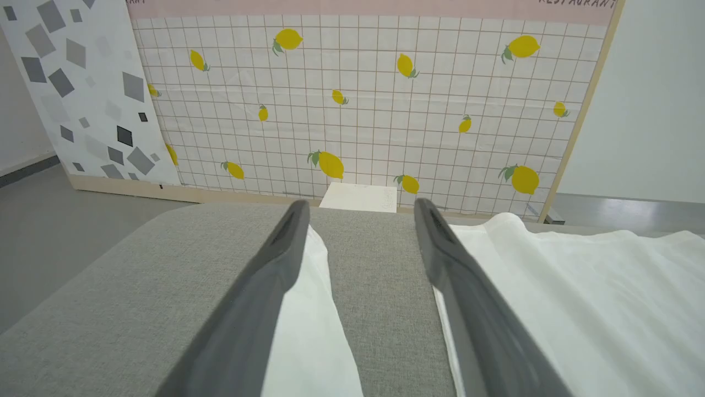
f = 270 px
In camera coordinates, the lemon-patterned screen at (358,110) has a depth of 0.790 metres.
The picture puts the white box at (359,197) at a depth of 0.840 metres.
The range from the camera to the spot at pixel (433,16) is 0.656 metres.
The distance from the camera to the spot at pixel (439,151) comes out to 0.812 metres.
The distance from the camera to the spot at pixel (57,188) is 1.178 metres.
